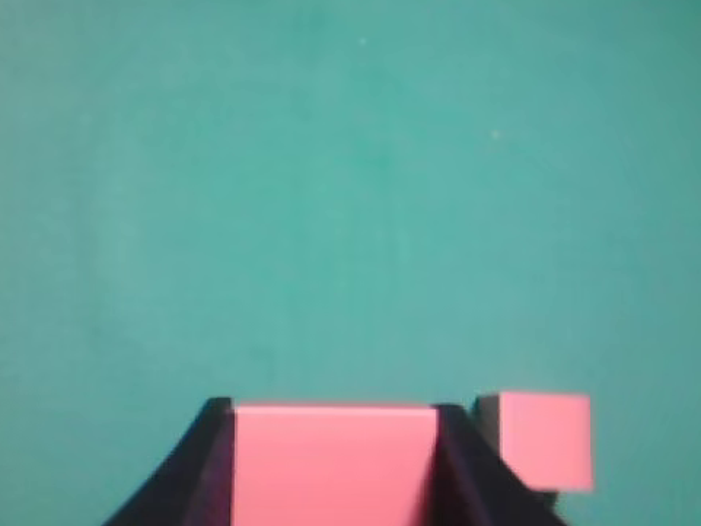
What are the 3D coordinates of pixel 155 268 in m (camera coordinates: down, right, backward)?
(0.002, -0.078, -0.283)

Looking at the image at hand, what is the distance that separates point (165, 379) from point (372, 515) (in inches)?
7.39

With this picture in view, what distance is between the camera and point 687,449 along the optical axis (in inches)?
10.85

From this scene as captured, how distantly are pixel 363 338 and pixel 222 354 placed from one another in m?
0.06

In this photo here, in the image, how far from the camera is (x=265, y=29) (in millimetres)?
306

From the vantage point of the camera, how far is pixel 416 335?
28.0cm

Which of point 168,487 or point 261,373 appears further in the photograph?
point 261,373

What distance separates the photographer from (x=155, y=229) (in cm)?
28.7

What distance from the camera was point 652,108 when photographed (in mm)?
300

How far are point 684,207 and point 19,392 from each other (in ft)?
0.89

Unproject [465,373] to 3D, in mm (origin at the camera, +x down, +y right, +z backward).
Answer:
(42, 44, -277)

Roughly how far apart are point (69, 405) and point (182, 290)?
0.06 m

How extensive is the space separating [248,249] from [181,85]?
0.08 metres

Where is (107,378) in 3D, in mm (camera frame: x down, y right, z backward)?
(44, -93, -275)

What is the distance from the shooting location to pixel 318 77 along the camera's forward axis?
30.2cm

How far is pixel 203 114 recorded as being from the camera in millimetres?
297

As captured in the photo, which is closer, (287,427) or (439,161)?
(287,427)

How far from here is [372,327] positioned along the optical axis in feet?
0.92

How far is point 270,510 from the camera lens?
102 millimetres

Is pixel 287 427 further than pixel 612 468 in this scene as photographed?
No

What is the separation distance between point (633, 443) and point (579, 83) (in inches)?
5.75
